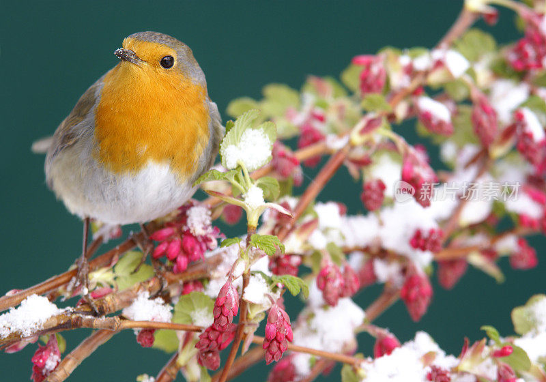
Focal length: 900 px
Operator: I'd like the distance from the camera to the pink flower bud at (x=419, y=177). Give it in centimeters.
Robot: 39.4
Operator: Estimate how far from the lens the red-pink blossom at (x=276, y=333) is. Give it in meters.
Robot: 0.313
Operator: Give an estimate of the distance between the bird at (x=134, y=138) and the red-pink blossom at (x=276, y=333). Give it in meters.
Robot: 0.110
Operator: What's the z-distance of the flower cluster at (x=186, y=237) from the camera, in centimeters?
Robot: 36.7
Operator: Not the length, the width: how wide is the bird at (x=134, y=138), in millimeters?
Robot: 60
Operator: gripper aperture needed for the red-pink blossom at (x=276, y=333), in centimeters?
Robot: 1.0
